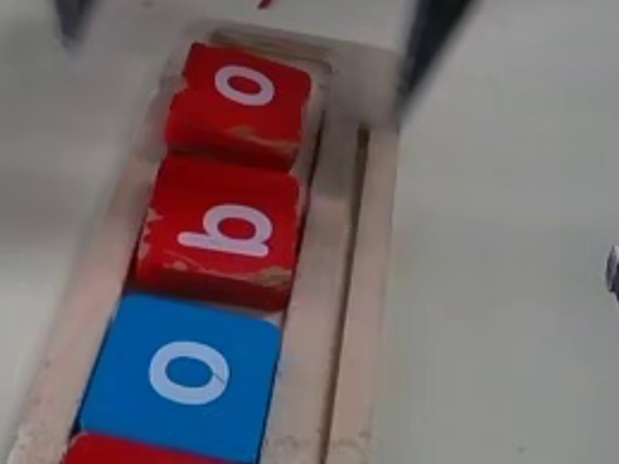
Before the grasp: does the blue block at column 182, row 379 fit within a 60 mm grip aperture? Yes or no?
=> Yes.
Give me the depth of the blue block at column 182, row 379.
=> 0.155 m.
